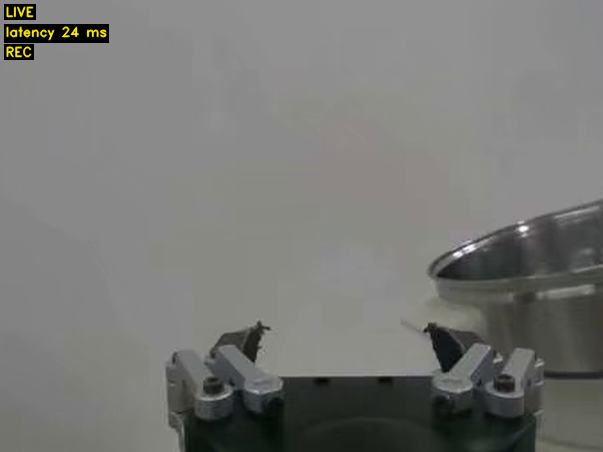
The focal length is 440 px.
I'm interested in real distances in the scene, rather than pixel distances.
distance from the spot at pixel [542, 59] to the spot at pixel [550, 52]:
0.017 metres
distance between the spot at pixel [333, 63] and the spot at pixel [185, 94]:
0.207 metres
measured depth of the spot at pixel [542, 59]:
0.664 metres
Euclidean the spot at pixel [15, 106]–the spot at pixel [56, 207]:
0.139 metres
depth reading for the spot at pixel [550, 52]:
0.665 metres
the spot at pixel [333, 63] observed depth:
0.612 metres
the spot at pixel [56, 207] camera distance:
0.616 metres
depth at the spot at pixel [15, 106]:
0.589 metres
